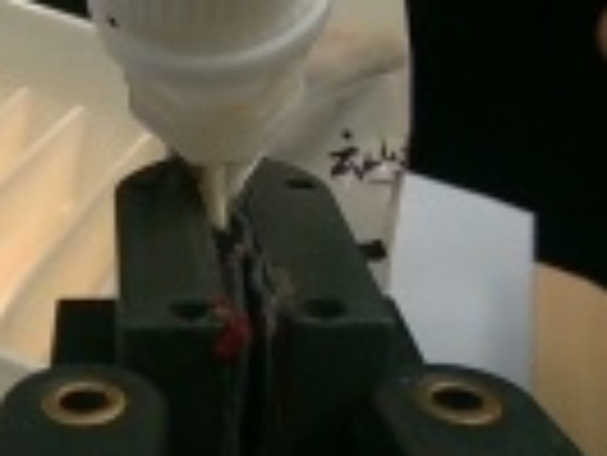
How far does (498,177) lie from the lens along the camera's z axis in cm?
83.9

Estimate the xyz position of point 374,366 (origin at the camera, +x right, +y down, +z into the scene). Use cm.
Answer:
(0.5, 1.0, 7.8)

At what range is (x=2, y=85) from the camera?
367 mm

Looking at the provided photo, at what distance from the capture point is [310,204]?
0.327ft

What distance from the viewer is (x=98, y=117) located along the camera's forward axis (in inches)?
14.45

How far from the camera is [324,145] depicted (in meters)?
0.126

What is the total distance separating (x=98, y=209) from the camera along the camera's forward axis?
0.316 meters

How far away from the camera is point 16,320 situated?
0.272 metres

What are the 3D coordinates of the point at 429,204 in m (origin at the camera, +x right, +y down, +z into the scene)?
(0.061, -0.012, 0.527)

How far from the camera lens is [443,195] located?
53.8cm

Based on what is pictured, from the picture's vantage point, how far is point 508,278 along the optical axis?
487 millimetres
